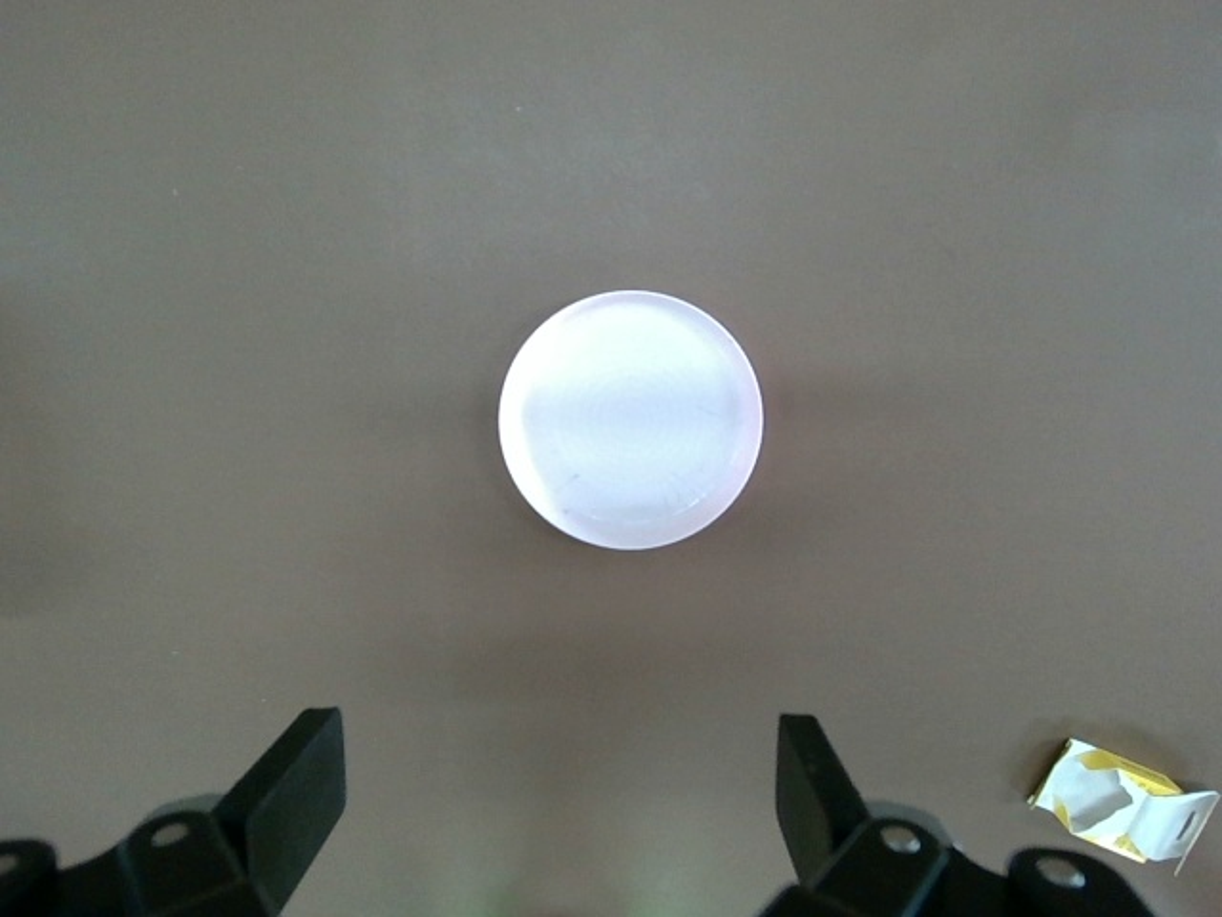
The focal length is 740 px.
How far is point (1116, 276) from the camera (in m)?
0.509
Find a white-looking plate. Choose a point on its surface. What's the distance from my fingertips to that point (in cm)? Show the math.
Where the fingertips would meet: at (567, 730), depth ~ 16.4 cm
White-looking plate: at (631, 396), depth ~ 53.0 cm
Forward = object depth - fingertip depth = 53.0 - 16.4 = 36.6 cm
Right of the fingertips ~ 2.2 cm
Down from the fingertips ~ -10.6 cm
Straight-line distance = sqrt(forward**2 + right**2 + down**2) = sqrt(36.6**2 + 2.2**2 + (-10.6)**2) = 38.2 cm
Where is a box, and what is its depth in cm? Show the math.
Position in the image: (1110, 801)
Opposite edges: (1105, 846), (1137, 764)
Size in the image = sqrt((1137 - 1105)**2 + (846 - 764)**2) = 88 px
True size ~ 7.2 cm
Distance from the camera = focal length * true size / size in the image = 740 * 7.2 / 88 = 60.5 cm
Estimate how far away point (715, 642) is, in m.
0.577
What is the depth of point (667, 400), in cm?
53.1
